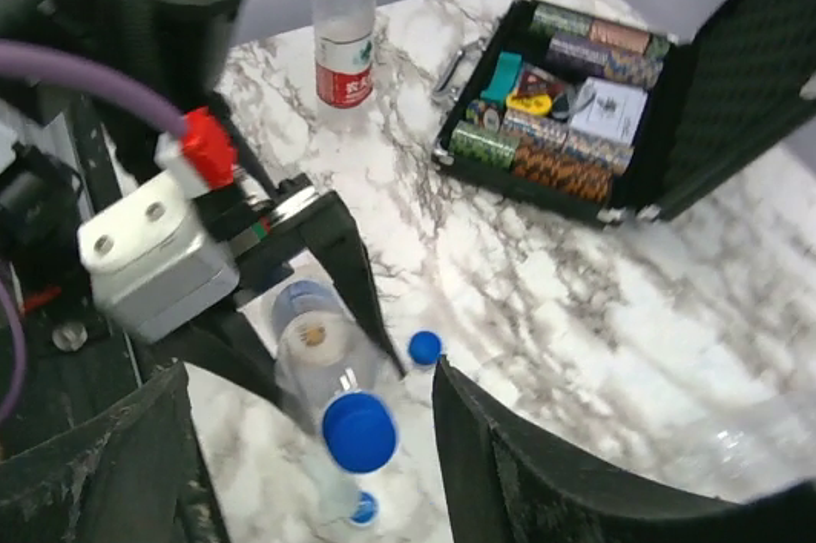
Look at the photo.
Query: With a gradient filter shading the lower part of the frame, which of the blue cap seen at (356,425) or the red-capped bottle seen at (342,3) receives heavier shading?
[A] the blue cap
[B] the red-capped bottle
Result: A
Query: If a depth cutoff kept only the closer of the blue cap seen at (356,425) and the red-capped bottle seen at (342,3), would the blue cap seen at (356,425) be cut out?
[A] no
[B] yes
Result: A
